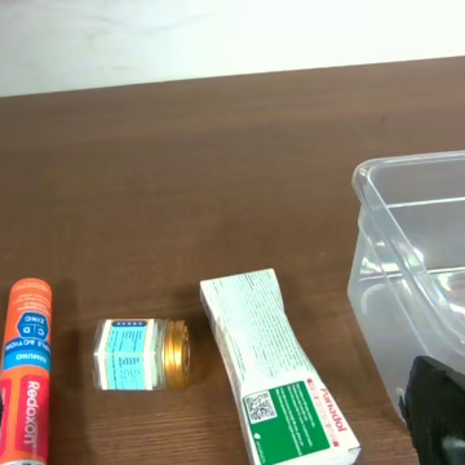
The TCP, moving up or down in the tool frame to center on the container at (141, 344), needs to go 84 mm down.
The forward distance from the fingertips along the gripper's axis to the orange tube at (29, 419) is 79 mm.
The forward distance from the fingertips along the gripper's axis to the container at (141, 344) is 109 mm.
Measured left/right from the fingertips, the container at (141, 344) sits 36 mm to the left.
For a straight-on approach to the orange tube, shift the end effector 91 mm to the left and 107 mm down.
